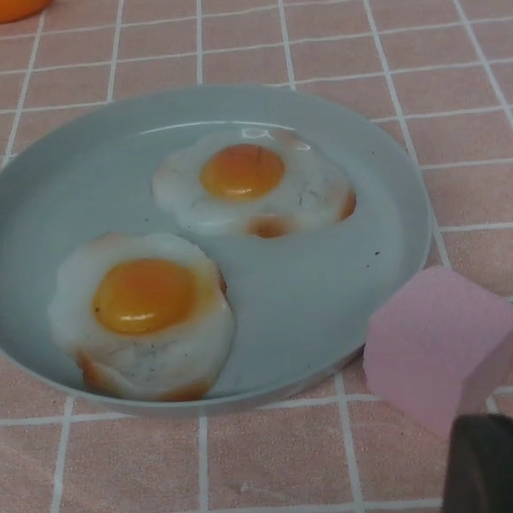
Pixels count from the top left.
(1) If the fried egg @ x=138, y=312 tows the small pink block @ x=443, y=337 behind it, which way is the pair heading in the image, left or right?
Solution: left
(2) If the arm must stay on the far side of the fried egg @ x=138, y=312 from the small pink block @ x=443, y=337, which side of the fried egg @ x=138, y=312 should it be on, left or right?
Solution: left
